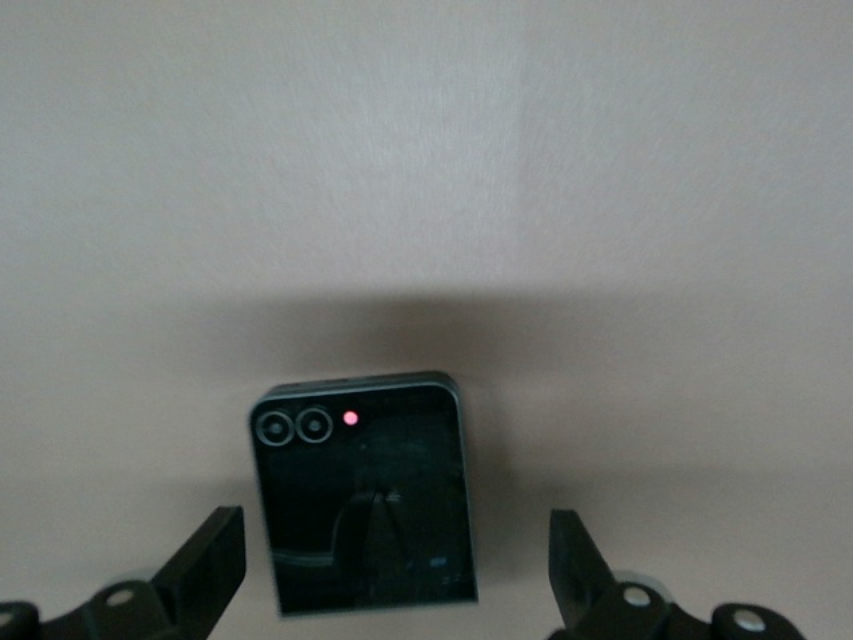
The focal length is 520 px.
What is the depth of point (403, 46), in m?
0.16
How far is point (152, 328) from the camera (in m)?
0.18
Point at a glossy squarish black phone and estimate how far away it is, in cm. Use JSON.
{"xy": [363, 495], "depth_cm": 16.8}
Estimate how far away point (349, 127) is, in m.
0.17
